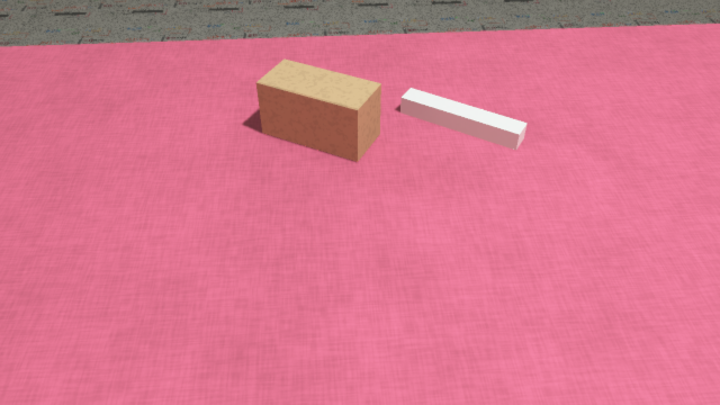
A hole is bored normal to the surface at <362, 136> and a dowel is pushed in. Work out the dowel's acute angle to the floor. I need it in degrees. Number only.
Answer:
0
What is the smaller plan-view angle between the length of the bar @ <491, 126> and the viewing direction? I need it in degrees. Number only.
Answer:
59
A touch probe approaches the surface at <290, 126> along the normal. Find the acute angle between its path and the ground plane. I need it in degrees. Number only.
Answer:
0
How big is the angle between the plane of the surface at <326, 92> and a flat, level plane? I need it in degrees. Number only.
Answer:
0
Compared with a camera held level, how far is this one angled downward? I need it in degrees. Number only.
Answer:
42
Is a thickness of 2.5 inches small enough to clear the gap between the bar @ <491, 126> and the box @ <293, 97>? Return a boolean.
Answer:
False
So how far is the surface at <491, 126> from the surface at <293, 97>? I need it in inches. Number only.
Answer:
5.4
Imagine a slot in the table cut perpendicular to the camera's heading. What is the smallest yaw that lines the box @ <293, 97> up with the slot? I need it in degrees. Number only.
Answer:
26
